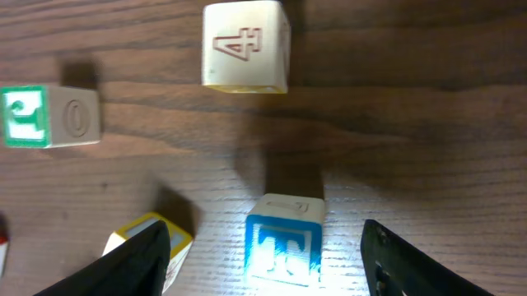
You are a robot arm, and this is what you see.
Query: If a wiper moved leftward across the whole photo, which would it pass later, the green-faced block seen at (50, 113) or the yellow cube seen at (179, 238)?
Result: the green-faced block
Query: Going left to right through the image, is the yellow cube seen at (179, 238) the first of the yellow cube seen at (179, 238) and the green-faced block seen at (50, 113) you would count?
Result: no
